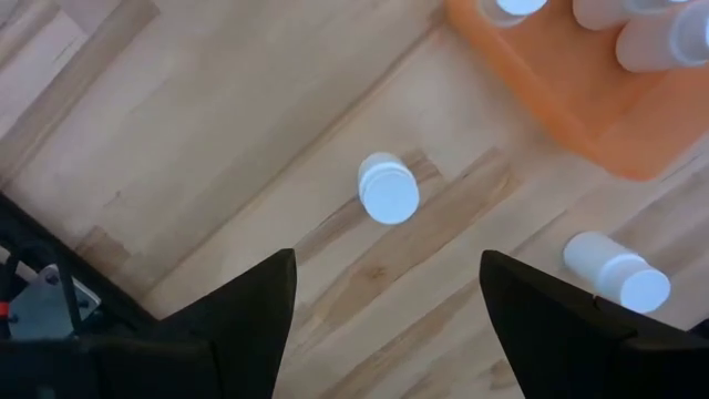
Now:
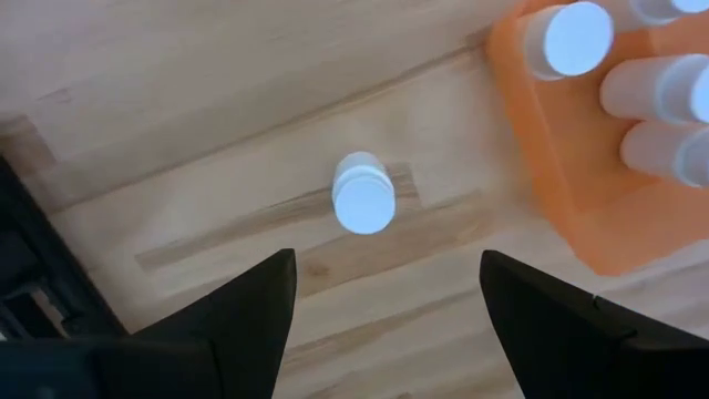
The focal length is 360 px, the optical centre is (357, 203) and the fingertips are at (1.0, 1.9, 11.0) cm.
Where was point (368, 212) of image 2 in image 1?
[396, 203]
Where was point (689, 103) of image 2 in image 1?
out of view
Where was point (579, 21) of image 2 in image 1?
out of view
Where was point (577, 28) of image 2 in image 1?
out of view
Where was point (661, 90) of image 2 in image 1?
out of view
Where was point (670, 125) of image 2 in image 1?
[654, 16]
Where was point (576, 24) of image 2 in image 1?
out of view
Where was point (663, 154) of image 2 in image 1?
[659, 47]
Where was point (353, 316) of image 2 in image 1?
[422, 303]
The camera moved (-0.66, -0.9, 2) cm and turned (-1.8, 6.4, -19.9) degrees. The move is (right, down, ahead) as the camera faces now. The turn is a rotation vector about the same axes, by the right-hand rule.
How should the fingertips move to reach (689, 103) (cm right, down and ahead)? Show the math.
Same point in image 1: out of view, so can't triangulate
Depth ≈ 19.8 cm
Right of the camera ≈ 18.5 cm
Down from the camera ≈ -5.6 cm
From the fingertips = (right, down, depth) - fingertips = (18.5, -5.6, 19.8) - (1.0, 1.9, 11.0) = (17.5, -7.5, 8.8) cm
Between the fingers? no
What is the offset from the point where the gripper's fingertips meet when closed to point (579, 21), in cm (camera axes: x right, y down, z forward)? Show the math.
Same point in image 1: out of view, so can't triangulate
Depth ≈ 18.2 cm
Right of the camera ≈ 11.4 cm
Down from the camera ≈ -9.3 cm
From the fingertips = (right, down, depth) - fingertips = (11.4, -9.3, 18.2) - (1.0, 1.9, 11.0) = (10.4, -11.2, 7.2) cm
Between the fingers? no
